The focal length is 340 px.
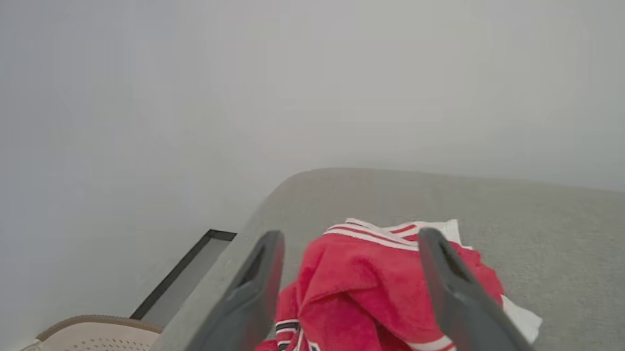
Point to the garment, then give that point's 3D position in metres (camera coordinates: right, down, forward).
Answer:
(362, 322), at (0.030, 0.089, 0.198)

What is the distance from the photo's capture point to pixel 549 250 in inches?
11.70

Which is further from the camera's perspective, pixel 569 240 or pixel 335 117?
pixel 335 117

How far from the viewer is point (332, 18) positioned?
0.54 meters

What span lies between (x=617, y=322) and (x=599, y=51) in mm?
395

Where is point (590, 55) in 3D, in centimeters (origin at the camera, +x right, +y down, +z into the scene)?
(39.6, -17.5, 43.7)

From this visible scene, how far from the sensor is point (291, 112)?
0.66 metres

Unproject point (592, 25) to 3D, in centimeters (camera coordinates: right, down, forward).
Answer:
(38.2, -20.8, 41.7)

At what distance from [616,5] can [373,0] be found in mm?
329

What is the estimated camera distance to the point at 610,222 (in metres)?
0.32

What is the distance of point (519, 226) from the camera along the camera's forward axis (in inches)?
13.12

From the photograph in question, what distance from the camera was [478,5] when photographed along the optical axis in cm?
45.5

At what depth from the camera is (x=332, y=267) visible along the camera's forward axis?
0.21 metres

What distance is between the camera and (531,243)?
1.012 ft

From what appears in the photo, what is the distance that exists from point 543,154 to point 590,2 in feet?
0.77

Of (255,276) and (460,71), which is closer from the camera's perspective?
(255,276)

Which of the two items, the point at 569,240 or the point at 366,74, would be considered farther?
the point at 366,74

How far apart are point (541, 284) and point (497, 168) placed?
34.9 centimetres
